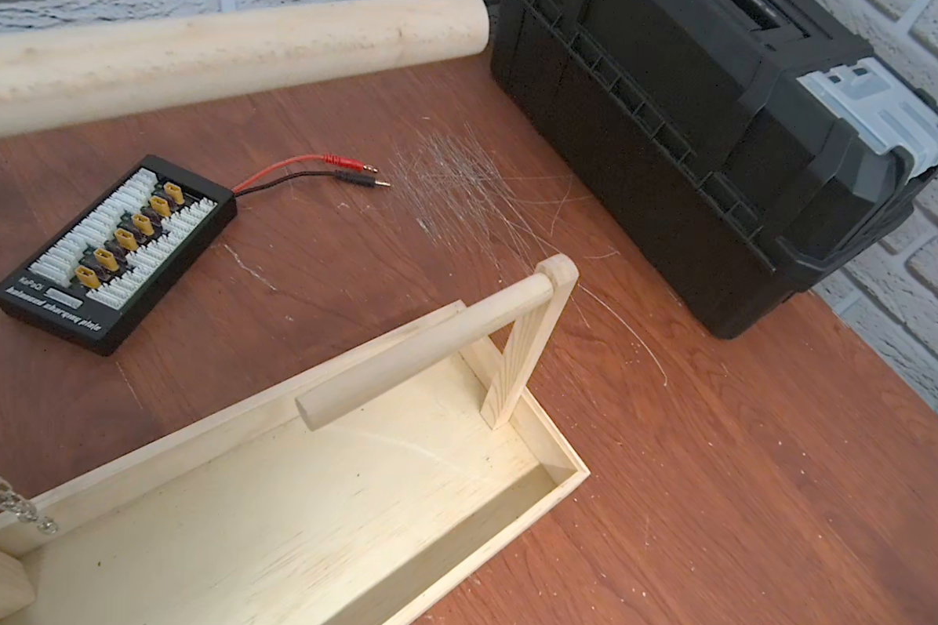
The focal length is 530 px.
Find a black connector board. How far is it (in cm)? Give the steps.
Location: (100, 274)
Edge pixels: (44, 329), (197, 176)
Span in the image = √((197 − 44)² + (329 − 176)²) = 216 px
Actual span ≈ 14.1 cm
Depth = focal length × actual span ÷ span in the image = 530 × 14.1 ÷ 216 = 34.6 cm
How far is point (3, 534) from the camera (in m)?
0.248
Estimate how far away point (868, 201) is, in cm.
36.4
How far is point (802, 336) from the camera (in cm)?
53.8
